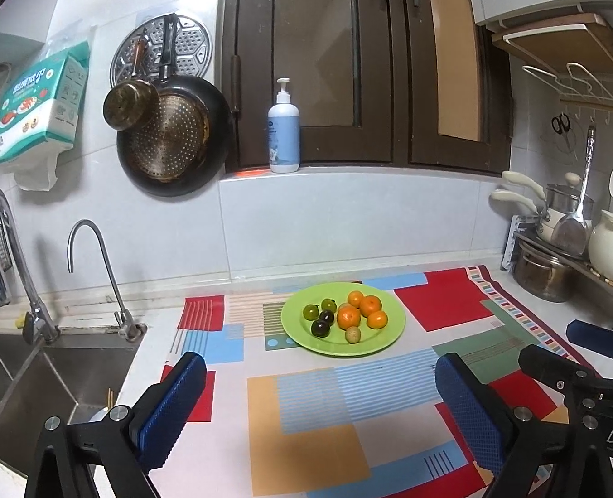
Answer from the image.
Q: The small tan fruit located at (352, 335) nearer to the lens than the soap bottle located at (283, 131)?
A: Yes
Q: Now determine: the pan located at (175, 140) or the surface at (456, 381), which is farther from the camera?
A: pan located at (175, 140)
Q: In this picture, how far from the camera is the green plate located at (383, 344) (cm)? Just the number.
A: 39.1
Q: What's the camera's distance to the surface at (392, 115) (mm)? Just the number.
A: 548
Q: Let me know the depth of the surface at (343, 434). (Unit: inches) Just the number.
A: 10.5
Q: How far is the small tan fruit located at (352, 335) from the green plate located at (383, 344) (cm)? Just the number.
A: 5.0
